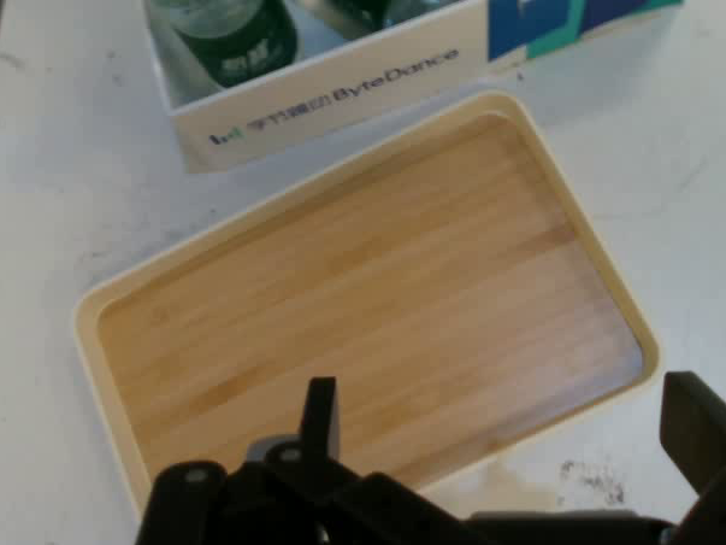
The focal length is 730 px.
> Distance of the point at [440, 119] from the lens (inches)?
Approximately 17.0 inches.
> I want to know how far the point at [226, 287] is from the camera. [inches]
Approximately 17.5 inches.
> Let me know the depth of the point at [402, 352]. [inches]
Approximately 16.4 inches.
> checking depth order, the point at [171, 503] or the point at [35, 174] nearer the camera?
The point at [171, 503].
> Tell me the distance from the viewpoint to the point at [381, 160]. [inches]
Approximately 17.3 inches.
